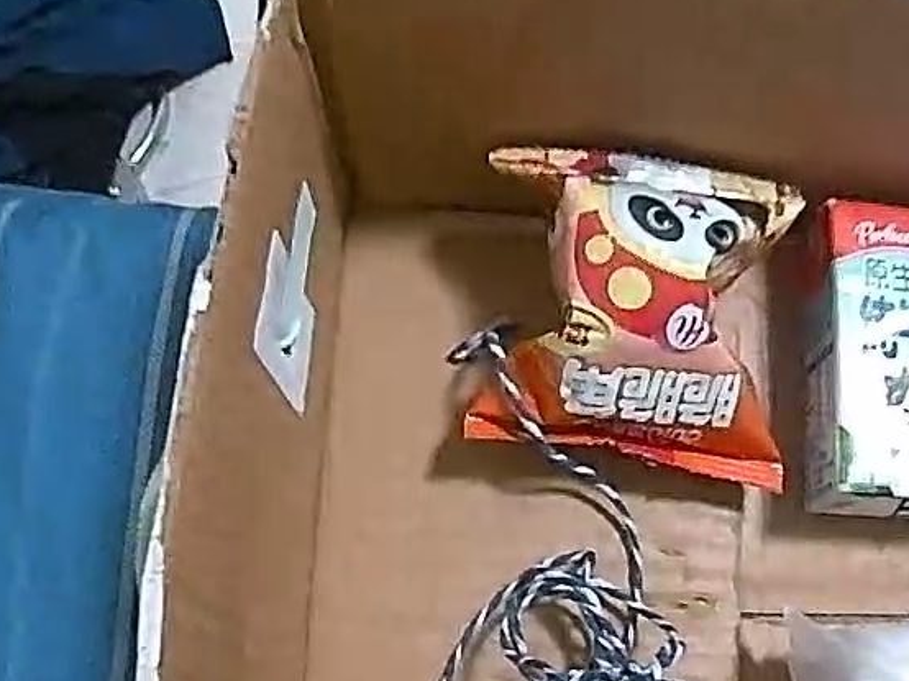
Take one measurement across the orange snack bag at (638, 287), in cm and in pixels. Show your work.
Real span ≈ 8.0 cm
Opposite edges: (626, 452), (649, 157)
Span in the image = √((649 - 626)² + (452 - 157)²) = 296 px
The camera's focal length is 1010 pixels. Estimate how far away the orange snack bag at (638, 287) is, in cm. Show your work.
Distance from the camera = focal length × real span / span in the image = 1010 × 8.0 / 296 = 27.3 cm
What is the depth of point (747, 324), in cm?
30.1
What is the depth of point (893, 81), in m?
0.233
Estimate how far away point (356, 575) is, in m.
0.280
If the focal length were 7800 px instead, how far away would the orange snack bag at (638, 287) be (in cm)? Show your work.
Distance from the camera = focal length × real span / span in the image = 7800 × 8.0 / 296 = 210.8 cm
